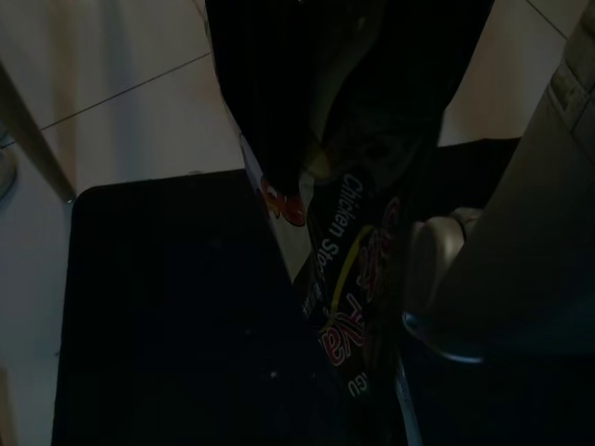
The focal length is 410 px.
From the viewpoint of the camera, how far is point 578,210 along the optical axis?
0.126 m

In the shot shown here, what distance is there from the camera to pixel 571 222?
0.467 ft

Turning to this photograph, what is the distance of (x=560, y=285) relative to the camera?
149mm

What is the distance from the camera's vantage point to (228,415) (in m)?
0.489

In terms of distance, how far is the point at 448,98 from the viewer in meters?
0.086

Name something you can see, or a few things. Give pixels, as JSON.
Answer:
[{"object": "dark packet", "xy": [354, 268]}]

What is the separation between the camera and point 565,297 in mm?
145
